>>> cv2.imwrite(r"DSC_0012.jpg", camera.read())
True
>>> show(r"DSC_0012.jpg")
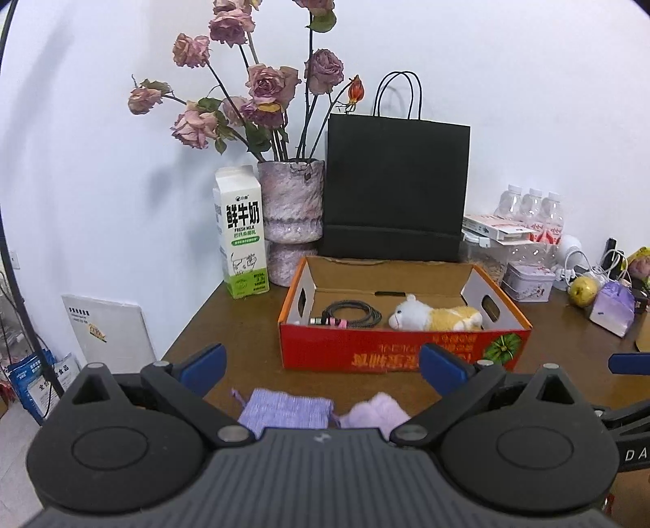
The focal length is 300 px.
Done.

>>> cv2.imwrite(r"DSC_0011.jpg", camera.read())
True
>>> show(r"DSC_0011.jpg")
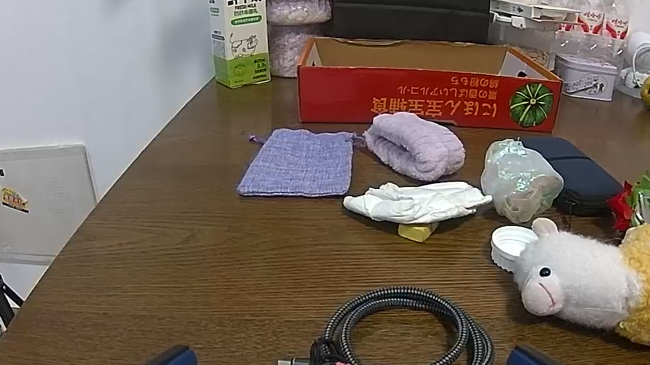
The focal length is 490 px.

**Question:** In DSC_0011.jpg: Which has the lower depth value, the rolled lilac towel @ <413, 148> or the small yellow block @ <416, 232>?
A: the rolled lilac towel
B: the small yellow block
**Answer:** B

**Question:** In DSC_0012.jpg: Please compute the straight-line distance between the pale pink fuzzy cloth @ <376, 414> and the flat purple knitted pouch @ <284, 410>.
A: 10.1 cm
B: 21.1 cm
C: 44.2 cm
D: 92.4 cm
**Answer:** A

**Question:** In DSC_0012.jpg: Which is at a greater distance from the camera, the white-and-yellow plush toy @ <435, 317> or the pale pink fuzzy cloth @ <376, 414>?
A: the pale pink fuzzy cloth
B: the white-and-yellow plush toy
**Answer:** B

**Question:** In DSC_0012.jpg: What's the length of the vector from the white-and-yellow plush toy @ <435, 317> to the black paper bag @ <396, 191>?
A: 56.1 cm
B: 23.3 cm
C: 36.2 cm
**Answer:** B

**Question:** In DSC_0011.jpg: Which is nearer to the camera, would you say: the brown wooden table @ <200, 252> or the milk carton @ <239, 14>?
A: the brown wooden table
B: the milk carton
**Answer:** A

